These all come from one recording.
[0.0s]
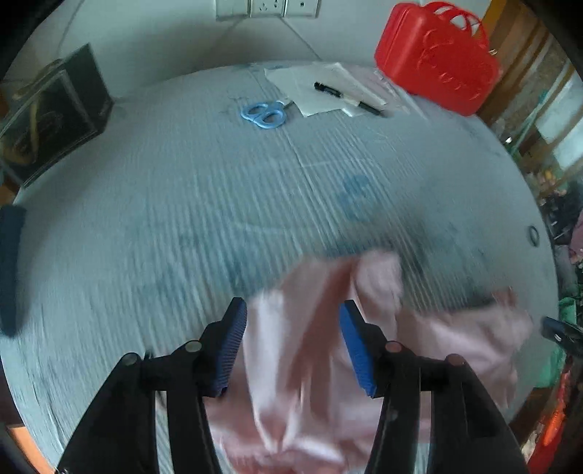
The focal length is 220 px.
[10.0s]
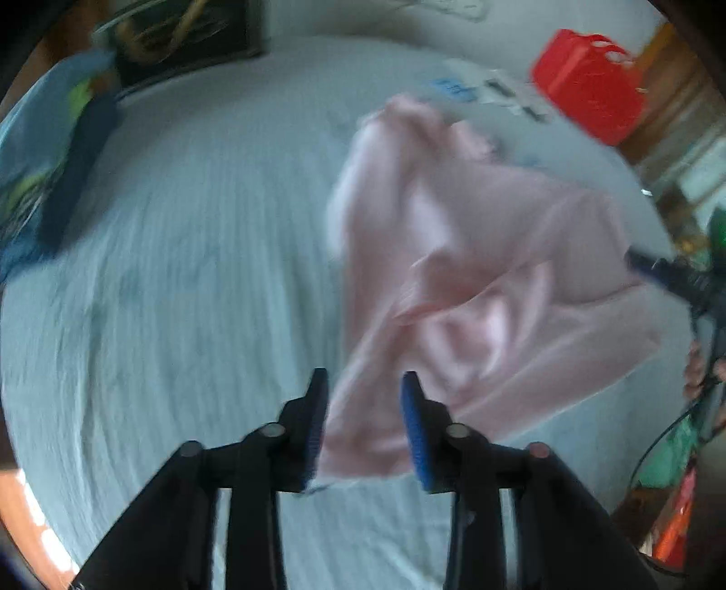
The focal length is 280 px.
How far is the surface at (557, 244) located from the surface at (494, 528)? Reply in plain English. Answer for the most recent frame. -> I'd say 12.0in.
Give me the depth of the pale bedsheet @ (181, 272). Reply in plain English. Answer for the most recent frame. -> Close to 7.6in.
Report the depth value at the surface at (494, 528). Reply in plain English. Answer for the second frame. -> I'd say 1.5in.
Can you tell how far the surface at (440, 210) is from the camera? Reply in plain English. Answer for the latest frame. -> Maybe 9.6in.
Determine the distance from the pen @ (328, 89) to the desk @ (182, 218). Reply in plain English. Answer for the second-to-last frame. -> Straight line: 12.5in.
